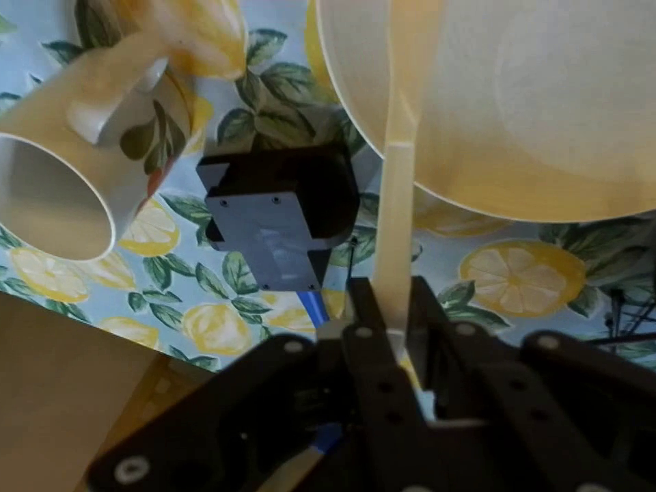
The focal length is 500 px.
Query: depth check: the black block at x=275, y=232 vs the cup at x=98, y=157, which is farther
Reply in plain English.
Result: The black block.
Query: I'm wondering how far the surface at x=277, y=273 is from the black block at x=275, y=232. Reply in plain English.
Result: Around 3.7cm, point to point.
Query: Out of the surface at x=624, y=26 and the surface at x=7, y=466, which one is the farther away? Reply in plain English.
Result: The surface at x=7, y=466 is further.
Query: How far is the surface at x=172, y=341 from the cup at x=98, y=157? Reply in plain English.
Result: Best guess: 30.6cm.
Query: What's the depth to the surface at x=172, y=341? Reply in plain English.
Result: 50.8cm.
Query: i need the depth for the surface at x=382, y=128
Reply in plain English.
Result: Approximately 25.5cm.
